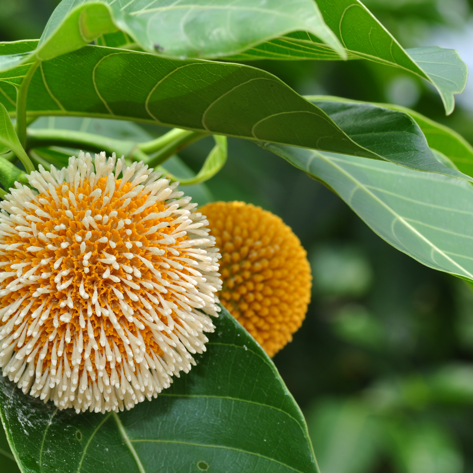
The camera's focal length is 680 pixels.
wondering how long the yellow-orange flower ball at <260, 271> is
1.3 inches
what depth is the yellow-orange flower ball at <260, 271> at
1: 2.2 inches
2: 10.3 inches
3: 3.6 inches
4: 6.1 inches
4
